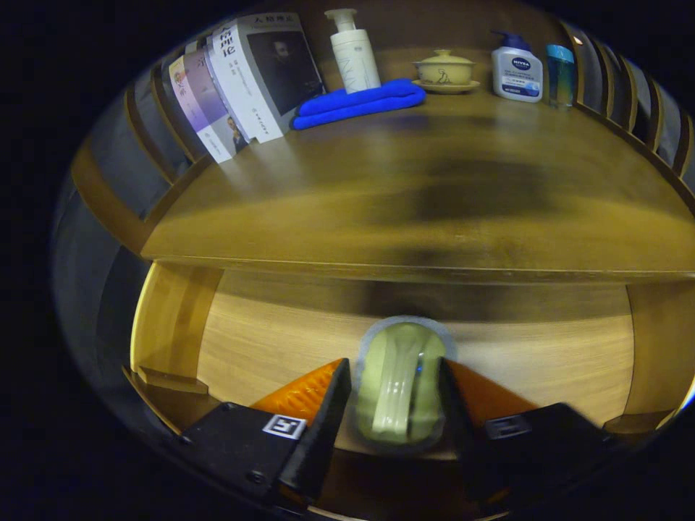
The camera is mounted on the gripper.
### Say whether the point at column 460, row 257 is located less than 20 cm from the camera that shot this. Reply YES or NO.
YES

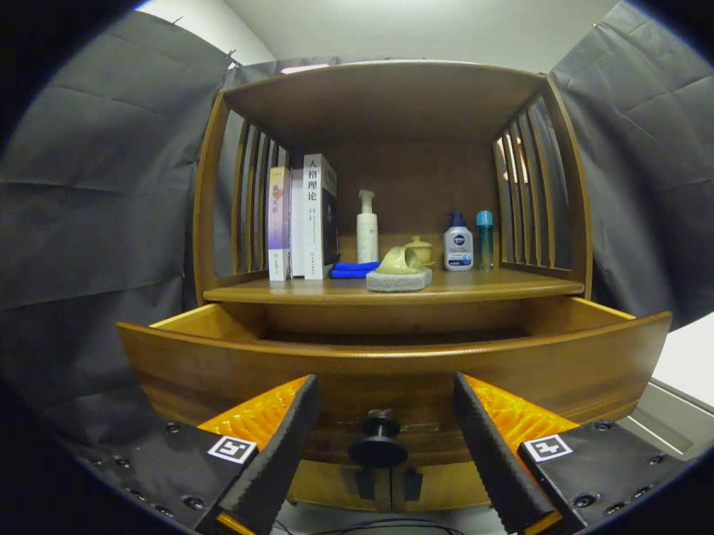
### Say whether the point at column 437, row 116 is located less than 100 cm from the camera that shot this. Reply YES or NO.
YES

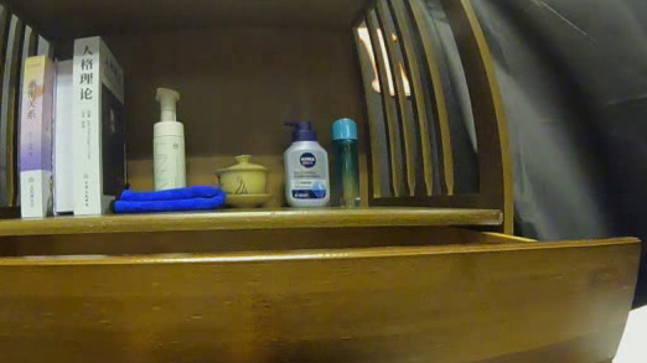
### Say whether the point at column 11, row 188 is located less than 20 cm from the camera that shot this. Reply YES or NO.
NO

